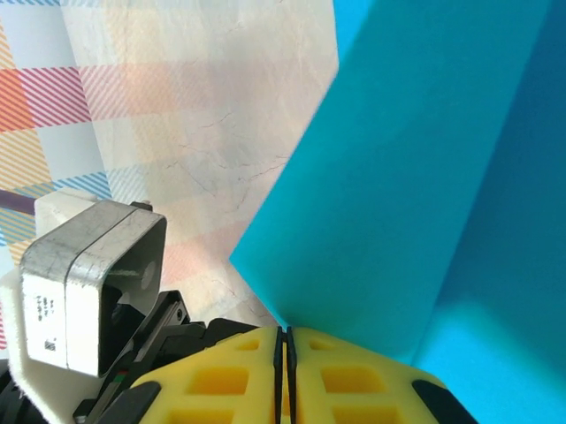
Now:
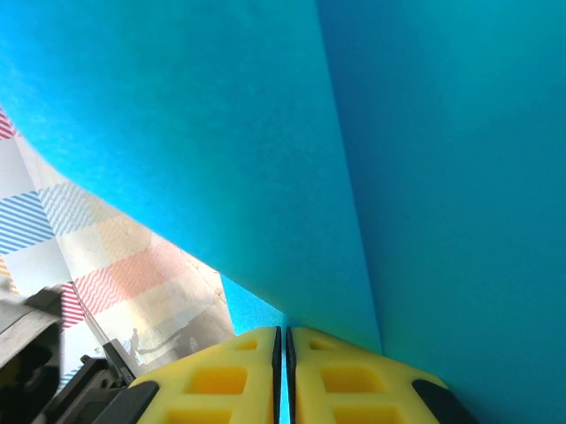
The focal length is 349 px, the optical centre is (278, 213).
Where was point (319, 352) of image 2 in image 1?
on the gripper
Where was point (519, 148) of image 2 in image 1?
out of view
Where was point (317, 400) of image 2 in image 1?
on the gripper
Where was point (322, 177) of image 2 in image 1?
[484, 94]
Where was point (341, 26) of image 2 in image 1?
out of view
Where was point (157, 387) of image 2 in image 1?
on the gripper
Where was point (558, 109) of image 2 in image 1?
out of view
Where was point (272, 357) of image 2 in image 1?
on the gripper
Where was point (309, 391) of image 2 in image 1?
on the gripper
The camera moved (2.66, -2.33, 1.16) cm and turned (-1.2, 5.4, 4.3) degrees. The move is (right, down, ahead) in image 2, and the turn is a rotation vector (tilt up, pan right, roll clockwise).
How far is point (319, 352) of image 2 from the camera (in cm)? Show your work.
Match in image 1: it moves with the camera, so can't triangulate
Depth by eye: about 7.3 cm
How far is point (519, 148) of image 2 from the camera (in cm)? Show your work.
Match in image 1: out of view, so can't triangulate
Depth by eye: about 4.2 cm
